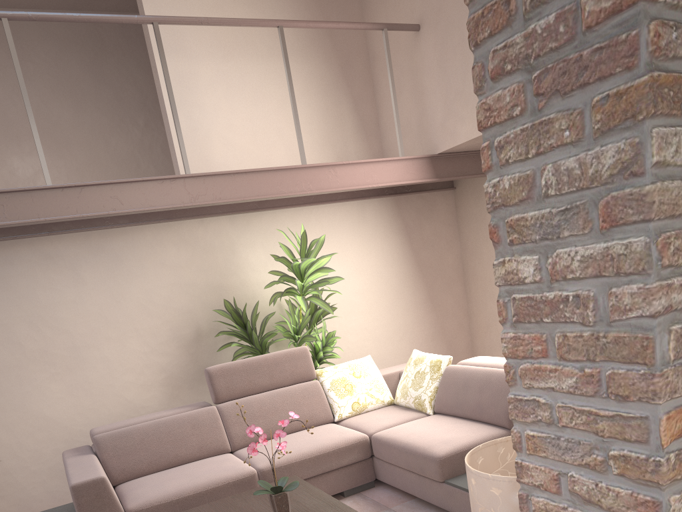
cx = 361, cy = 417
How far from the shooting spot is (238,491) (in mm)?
3593

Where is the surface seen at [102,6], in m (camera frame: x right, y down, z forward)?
(-2.50, -3.96, 5.82)

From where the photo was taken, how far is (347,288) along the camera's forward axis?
18.2ft

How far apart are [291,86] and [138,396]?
8.54ft

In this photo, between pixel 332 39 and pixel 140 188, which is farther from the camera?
pixel 332 39

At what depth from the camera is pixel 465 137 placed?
4635mm

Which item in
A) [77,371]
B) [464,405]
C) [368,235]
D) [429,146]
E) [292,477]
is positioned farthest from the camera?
[368,235]

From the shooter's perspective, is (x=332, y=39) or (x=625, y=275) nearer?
(x=625, y=275)

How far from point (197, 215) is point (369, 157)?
1.77m

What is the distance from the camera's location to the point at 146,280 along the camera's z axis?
474 centimetres

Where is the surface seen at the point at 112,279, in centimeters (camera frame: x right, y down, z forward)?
(-190, -106, 463)

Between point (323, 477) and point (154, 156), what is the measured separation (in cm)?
440

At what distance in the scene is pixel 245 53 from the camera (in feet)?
16.2

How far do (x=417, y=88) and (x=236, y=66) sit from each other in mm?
1494

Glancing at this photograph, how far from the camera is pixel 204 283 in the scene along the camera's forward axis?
4.95 meters

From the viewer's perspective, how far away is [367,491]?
4.02m

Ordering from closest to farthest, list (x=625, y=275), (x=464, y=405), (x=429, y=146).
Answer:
1. (x=625, y=275)
2. (x=464, y=405)
3. (x=429, y=146)

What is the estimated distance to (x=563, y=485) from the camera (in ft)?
4.30

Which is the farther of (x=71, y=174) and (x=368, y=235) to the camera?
(x=71, y=174)

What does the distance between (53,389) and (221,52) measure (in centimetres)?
299

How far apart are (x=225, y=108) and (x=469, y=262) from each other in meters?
2.63

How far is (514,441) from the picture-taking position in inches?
55.3

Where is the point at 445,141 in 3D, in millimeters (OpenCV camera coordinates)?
(678, -2214, 4851)
